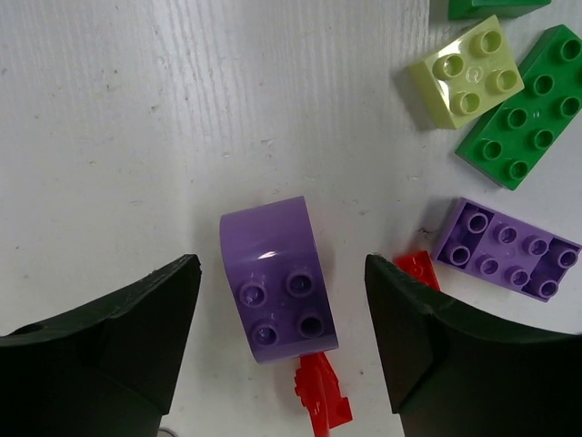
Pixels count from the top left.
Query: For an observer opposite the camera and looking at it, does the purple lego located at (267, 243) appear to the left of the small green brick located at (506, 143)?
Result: no
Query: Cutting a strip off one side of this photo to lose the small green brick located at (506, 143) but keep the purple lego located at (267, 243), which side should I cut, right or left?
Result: right
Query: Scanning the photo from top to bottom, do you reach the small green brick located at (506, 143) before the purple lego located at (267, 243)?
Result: yes
